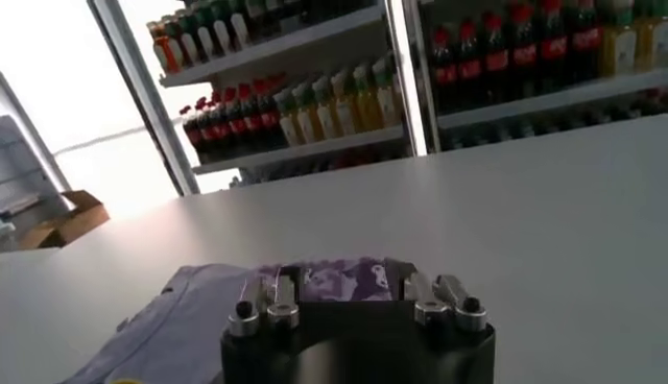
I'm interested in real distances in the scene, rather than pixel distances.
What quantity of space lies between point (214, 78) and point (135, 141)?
1.107 metres

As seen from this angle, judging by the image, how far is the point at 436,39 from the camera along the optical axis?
3.332 ft

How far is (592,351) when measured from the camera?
0.225 meters

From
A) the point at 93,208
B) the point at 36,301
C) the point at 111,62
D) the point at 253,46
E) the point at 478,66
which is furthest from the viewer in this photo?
the point at 93,208

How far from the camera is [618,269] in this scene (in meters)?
0.276

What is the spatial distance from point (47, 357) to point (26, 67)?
2.878m

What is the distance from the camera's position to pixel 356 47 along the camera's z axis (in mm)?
1363

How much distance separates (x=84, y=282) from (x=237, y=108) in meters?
0.875

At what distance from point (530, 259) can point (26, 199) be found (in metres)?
3.594

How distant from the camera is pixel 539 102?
3.162 feet

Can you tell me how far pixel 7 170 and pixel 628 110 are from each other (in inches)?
149.62

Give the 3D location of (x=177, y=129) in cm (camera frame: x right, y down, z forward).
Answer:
(-100.6, -41.6, 216.8)

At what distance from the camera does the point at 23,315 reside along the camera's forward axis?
50.2 cm

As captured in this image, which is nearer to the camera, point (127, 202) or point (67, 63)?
point (67, 63)

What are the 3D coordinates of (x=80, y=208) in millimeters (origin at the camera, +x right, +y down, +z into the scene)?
(-2035, 95, 2717)

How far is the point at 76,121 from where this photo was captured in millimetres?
2443

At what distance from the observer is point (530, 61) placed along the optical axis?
3.095 feet

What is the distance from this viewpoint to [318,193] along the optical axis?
601 mm

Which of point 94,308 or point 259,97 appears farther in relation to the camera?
point 259,97

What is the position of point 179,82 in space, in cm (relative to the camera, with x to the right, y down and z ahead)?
(-61.8, -44.0, 133.9)

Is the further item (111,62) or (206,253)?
(111,62)

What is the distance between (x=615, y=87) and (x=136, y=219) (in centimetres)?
122.7

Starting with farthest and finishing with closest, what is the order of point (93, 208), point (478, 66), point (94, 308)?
1. point (93, 208)
2. point (478, 66)
3. point (94, 308)
